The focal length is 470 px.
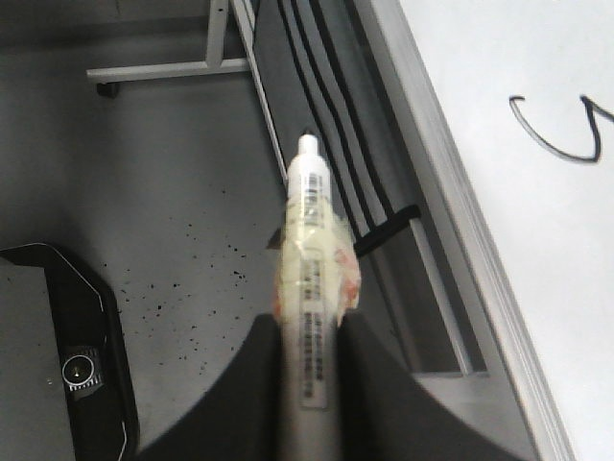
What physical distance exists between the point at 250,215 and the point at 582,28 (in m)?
0.931

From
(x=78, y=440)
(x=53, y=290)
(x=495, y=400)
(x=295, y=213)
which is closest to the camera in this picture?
(x=295, y=213)

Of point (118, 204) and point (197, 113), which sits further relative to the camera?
point (197, 113)

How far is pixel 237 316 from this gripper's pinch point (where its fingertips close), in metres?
0.972

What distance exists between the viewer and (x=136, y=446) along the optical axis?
87.8 centimetres

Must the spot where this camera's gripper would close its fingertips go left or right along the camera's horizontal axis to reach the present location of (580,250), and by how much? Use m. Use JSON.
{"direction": "right", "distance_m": 0.149}

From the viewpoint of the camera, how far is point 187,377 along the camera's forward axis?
99.2 cm

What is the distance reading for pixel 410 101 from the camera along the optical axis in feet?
1.074

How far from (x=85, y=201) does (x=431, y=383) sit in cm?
89.9

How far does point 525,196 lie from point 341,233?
7.33 inches

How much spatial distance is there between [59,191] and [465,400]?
3.216ft

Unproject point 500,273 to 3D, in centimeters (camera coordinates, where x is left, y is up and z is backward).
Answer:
(-11.6, -3.2, -28.9)

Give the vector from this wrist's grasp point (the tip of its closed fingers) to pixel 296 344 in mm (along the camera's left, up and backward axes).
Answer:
(4, 4, 12)

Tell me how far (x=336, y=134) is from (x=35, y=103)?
0.909 meters

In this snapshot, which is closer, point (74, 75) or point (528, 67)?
point (528, 67)

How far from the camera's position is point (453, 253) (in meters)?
0.327

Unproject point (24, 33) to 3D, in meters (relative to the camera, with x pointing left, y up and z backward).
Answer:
(0.648, 0.424, -1.072)

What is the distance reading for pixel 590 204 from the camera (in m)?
0.260

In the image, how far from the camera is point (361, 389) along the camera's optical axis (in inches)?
3.23

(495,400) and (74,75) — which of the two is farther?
(74,75)

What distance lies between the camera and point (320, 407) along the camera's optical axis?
94mm

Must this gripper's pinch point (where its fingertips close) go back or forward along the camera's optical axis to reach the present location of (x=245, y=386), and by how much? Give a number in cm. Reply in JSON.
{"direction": "back", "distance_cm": 3.6}

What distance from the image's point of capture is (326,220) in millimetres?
137

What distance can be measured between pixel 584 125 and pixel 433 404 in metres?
0.243

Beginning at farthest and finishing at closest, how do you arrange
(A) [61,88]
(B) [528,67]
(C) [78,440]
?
(A) [61,88] → (C) [78,440] → (B) [528,67]

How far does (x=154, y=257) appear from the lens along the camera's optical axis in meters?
1.060

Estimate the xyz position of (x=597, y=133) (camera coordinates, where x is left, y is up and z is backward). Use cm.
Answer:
(-15.6, 4.8, -25.8)
